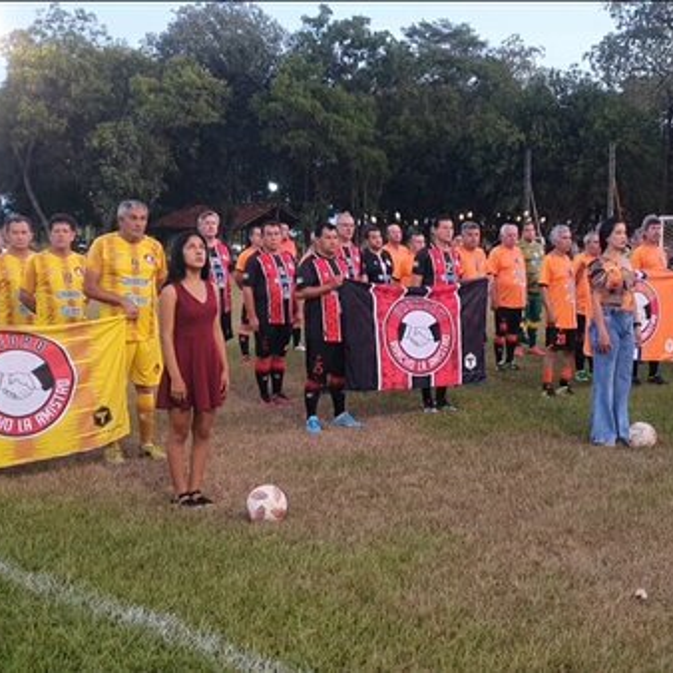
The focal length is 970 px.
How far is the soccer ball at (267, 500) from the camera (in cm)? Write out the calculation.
Edges: (245, 503), (288, 503)
Physical span ≈ 25.6 cm
Span in pixels = 288 − 245 = 43 px
Distance from the camera = focal length × physical span ÷ span in pixels = 970 × 25.6 ÷ 43 = 577.5 cm
